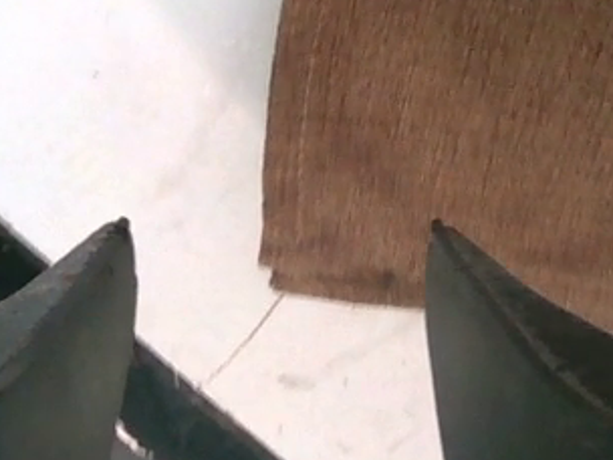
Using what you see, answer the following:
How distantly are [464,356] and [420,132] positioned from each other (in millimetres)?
70

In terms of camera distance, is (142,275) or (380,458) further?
(380,458)

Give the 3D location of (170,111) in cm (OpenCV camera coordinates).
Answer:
(-2.9, -2.5, 18.4)

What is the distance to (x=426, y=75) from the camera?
0.555 feet

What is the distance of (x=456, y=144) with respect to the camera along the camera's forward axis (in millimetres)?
177

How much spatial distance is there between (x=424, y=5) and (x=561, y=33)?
0.03m

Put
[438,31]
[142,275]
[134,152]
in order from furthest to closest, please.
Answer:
[142,275] → [134,152] → [438,31]

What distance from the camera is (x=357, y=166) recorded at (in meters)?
0.18

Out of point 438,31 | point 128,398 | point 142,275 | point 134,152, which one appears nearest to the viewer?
point 438,31

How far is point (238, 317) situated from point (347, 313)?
0.089ft

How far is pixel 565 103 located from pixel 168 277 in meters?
0.10

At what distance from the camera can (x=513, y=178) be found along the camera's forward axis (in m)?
0.18

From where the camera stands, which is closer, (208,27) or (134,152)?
(208,27)

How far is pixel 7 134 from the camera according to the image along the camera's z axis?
19.1cm

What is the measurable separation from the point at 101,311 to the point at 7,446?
40 mm

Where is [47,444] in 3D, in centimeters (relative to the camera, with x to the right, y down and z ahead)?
(-2.8, 2.3, 9.5)

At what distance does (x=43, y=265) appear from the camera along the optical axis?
216 mm

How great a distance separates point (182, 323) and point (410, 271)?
0.198 feet

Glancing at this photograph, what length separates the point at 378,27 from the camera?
0.537ft

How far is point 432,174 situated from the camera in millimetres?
183

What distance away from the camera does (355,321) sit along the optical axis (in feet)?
0.71

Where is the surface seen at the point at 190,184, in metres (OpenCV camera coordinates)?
(-0.026, -0.010, 0.195)

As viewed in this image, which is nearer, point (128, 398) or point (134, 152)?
point (134, 152)
